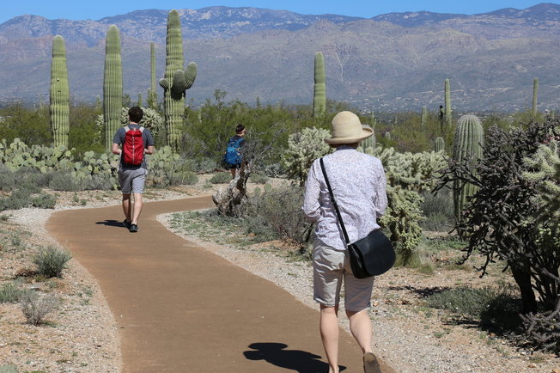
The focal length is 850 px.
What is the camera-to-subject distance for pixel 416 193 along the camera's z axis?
38.0 ft

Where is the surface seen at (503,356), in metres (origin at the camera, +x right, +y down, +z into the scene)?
(1.84, 1.40, 7.04)

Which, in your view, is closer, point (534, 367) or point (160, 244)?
point (534, 367)

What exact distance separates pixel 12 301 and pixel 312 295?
3226 millimetres

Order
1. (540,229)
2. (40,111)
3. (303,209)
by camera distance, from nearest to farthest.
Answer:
(303,209) → (540,229) → (40,111)

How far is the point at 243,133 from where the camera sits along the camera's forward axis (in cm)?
1825

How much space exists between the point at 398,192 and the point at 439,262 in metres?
1.49

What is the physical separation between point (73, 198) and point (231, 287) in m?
9.76

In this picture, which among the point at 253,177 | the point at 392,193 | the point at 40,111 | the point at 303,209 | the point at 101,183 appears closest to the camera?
the point at 303,209

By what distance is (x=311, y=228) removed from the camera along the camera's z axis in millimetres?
12001

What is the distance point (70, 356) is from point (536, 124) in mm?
4672

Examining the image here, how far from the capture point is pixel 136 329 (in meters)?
7.48

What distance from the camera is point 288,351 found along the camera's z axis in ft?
22.7

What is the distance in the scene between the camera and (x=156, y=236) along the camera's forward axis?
13203 mm

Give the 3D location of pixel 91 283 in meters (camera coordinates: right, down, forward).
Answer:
(-2.08, 1.07, 9.40)

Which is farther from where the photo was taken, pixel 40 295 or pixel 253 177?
pixel 253 177

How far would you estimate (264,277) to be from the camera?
34.3 ft

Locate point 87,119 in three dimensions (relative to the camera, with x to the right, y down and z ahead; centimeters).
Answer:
(-898, -314, 3967)

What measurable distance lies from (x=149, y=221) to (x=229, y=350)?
8658 mm

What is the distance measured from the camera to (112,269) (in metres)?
10.3

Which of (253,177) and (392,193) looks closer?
(392,193)

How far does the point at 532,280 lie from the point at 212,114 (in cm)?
2024

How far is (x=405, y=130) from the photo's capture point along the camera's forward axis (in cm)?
4406
